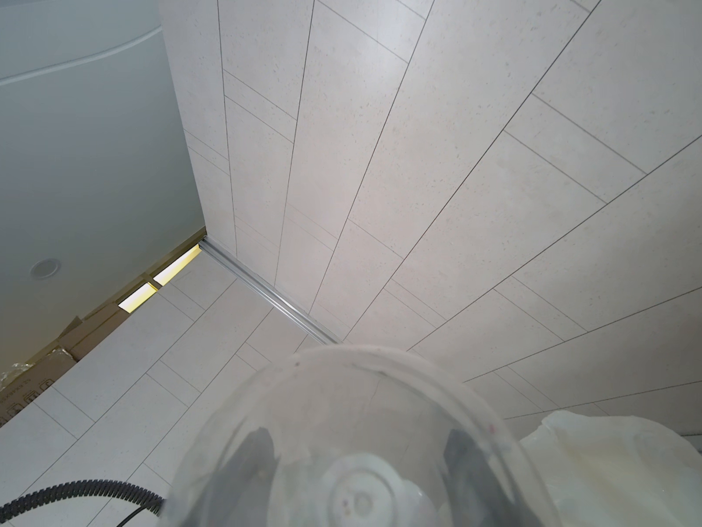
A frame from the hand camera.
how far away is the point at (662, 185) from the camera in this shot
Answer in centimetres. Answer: 26.8cm
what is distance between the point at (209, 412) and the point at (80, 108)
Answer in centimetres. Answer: 140.8cm
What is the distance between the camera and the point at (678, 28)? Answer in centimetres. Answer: 21.6cm
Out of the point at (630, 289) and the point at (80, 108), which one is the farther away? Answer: The point at (80, 108)
